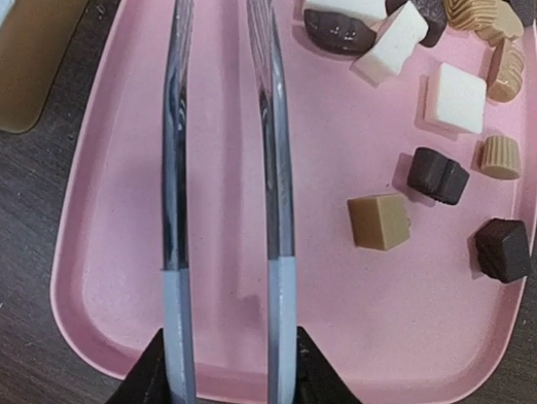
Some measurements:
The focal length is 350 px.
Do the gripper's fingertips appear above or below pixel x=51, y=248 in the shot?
Below
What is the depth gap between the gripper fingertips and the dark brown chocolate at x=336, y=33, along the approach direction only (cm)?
7.7
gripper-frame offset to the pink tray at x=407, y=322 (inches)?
3.2 right, 1.5 down and 1.2 forward
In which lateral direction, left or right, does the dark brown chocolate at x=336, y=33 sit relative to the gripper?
right
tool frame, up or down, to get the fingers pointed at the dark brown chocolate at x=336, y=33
up
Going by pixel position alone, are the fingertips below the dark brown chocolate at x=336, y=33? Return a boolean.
True
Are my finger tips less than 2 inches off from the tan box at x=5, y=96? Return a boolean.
False
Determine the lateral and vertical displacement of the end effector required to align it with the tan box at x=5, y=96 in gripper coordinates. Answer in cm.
8.4 left and 6.2 up
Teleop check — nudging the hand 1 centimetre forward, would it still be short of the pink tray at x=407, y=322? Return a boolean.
True
